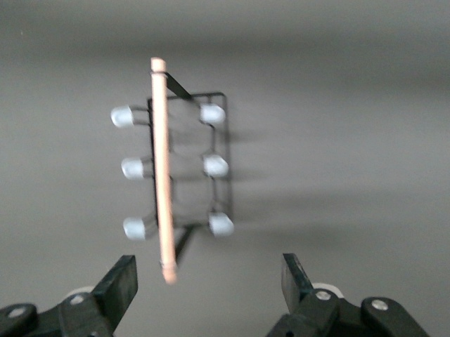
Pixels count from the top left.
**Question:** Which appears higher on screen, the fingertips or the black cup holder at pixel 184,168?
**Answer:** The black cup holder at pixel 184,168.

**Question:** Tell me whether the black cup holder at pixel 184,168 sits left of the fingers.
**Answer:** Yes

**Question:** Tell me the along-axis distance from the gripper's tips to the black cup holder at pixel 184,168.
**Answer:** 31.6 cm.

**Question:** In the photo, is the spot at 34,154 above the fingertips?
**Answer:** Yes.

